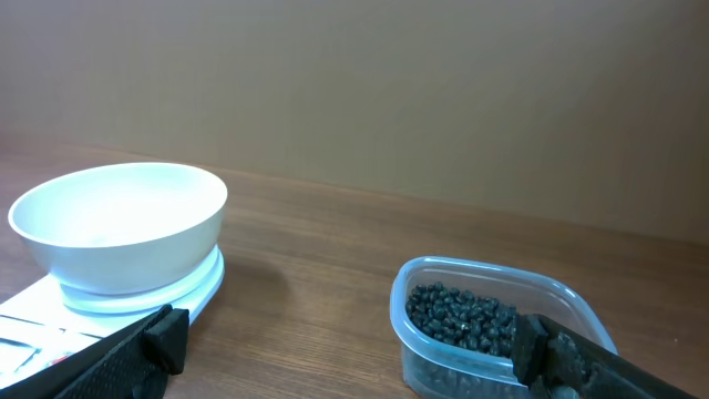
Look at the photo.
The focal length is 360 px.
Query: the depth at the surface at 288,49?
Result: around 22.2 inches
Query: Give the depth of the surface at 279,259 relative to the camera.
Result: around 17.0 inches
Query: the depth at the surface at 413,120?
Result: around 22.6 inches
